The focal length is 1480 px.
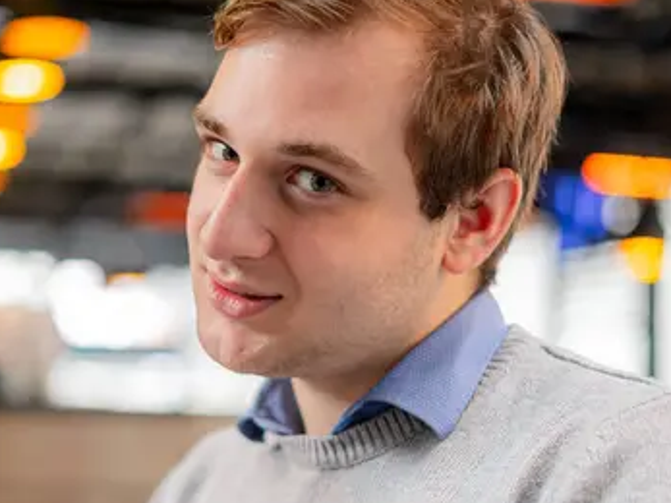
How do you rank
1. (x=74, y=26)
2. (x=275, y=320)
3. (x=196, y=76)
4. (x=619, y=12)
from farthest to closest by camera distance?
(x=196, y=76) > (x=619, y=12) > (x=74, y=26) > (x=275, y=320)

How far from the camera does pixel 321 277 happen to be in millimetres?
1297

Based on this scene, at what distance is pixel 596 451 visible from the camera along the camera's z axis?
1.18 m

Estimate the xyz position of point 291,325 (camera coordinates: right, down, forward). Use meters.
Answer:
(-0.04, 0.07, 1.31)

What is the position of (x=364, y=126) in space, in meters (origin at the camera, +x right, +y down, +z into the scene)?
(0.03, -0.11, 1.29)

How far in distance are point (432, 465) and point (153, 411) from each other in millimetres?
3533

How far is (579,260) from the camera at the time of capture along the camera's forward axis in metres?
13.4

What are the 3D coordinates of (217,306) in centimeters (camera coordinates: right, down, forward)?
(-11, 5, 133)

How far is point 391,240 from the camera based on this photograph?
4.33 ft

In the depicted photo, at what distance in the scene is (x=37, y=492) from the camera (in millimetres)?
4635

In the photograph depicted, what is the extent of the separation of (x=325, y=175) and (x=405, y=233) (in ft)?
0.31

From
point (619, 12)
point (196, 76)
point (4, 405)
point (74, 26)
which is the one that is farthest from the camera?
point (196, 76)

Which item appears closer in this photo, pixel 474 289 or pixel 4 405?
pixel 474 289

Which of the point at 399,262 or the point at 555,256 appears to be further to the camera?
the point at 555,256

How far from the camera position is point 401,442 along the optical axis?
1.36 m

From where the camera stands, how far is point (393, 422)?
1.36 meters

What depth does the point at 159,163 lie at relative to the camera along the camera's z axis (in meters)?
14.9

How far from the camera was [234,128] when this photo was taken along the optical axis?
1307 mm

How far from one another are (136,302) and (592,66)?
12.9ft

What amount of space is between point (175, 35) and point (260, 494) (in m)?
8.35

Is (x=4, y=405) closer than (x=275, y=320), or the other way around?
(x=275, y=320)

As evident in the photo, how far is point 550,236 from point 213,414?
354 inches

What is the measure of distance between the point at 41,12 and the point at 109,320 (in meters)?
4.19
